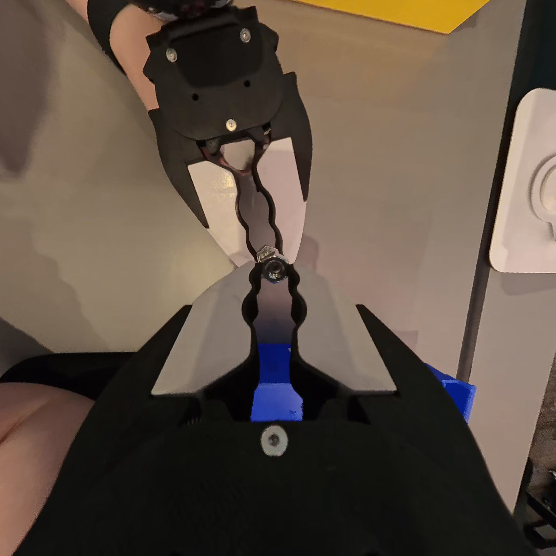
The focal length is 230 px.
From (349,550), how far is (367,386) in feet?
0.112

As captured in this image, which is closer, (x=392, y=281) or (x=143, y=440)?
(x=143, y=440)

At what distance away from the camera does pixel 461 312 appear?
0.330 metres

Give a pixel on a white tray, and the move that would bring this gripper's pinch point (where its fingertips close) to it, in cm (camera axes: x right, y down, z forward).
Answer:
[529, 195], offset (33.5, -10.3, 16.4)

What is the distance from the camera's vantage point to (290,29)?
0.235 metres

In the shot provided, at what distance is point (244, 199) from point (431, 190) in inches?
9.10

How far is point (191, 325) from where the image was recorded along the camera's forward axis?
86mm

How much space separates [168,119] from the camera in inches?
5.24

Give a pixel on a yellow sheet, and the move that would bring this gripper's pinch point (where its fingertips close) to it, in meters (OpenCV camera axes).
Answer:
[391, 12], offset (0.115, -0.260, 0.088)

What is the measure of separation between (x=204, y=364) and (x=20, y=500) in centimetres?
21.6

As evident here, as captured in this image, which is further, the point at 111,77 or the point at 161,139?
the point at 111,77

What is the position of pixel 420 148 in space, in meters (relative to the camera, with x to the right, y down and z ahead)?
(0.169, -0.155, 0.278)

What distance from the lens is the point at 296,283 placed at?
0.113m

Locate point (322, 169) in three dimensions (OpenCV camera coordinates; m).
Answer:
(0.051, -0.123, 0.264)

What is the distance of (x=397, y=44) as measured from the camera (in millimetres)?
253

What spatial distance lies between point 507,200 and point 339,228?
231 millimetres

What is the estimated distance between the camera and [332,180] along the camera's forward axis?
26.8 centimetres

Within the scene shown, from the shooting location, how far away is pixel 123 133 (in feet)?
0.744

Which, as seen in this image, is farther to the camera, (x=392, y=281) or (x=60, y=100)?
(x=392, y=281)
